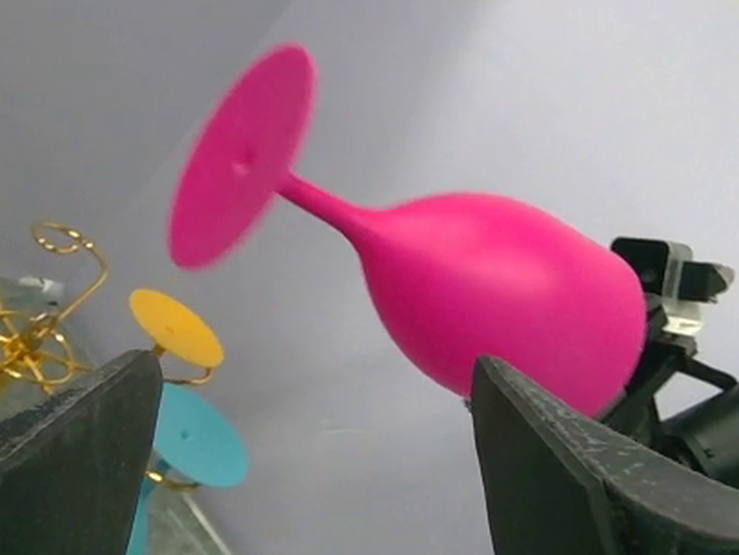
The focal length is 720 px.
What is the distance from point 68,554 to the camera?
10.0 centimetres

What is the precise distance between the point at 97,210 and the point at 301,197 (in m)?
0.875

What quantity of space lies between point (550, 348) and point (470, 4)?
2.368 ft

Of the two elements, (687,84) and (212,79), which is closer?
(687,84)

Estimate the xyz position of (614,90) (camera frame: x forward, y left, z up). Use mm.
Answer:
(818, -277, 212)

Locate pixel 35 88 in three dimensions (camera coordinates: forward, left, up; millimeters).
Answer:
(794, 379, 215)

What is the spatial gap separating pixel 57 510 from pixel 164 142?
0.966m

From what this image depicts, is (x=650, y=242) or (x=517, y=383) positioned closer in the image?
(x=517, y=383)

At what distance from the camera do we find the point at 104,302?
1.049 metres

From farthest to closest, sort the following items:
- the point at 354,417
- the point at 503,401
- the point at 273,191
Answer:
the point at 354,417
the point at 273,191
the point at 503,401

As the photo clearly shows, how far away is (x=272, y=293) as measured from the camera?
0.943 meters

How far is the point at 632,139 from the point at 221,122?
68.2 centimetres

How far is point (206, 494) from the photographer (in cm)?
96.1

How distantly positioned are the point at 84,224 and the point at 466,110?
1.853 feet

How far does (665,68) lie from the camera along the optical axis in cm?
80.0

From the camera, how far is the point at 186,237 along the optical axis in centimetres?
21.5

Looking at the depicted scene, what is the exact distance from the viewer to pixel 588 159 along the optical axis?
0.824 meters

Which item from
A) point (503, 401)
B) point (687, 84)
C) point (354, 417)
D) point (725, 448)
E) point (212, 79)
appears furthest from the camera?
point (212, 79)

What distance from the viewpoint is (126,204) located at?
1.045 metres

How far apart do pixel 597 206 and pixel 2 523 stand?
0.805 meters

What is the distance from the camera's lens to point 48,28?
74.8 cm

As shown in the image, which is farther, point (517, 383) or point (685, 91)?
point (685, 91)

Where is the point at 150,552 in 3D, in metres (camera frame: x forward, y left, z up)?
(0.784, 0.246, -0.309)
